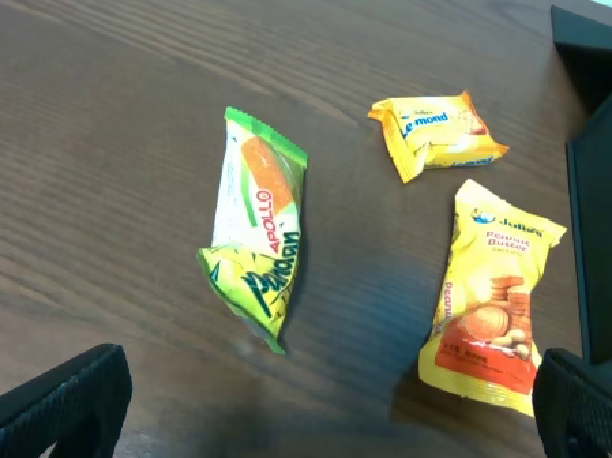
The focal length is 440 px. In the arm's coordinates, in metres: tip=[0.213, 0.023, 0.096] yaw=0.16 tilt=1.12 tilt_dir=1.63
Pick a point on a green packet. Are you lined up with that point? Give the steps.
Green packet: at (248, 261)
Going straight down, the gripper lands at: (271, 452)
Offset right in the image ≈ -0.019 m
Offset up in the image ≈ 0.071 m
Image right, in the arm's axes = (cos(yaw), sin(yaw)) = (cos(0.16), sin(0.16)) = (0.987, 0.159)
Image up, in the arm's axes = (-sin(yaw), cos(yaw)) = (-0.159, 0.987)
Move = offset right · image right + offset up · image up = -0.019 · (0.987, 0.159) + 0.071 · (-0.159, 0.987) = (-0.030, 0.067) m
Target = tip + move = (0.213, 0.023) + (-0.030, 0.067) = (0.183, 0.090) m
Length of the move = √((-0.030)² + 0.067²) = 0.073 m
Lined up (within 0.02 m)? 0.073 ≥ 0.02, so no
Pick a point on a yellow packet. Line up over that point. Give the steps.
Yellow packet: at (479, 353)
Going straight down, the gripper lands at: (271, 452)
Offset right in the image ≈ 0.087 m
Offset up in the image ≈ 0.040 m
Image right, in the arm's axes = (cos(yaw), sin(yaw)) = (cos(0.16), sin(0.16)) = (0.987, 0.159)
Image up, in the arm's axes = (-sin(yaw), cos(yaw)) = (-0.159, 0.987)
Move = offset right · image right + offset up · image up = 0.087 · (0.987, 0.159) + 0.040 · (-0.159, 0.987) = (0.080, 0.053) m
Target = tip + move = (0.213, 0.023) + (0.080, 0.053) = (0.293, 0.076) m
Length of the move = √(0.080² + 0.053²) = 0.096 m
Lined up before moving (within 0.02 m)? 0.096 ≥ 0.02, so no
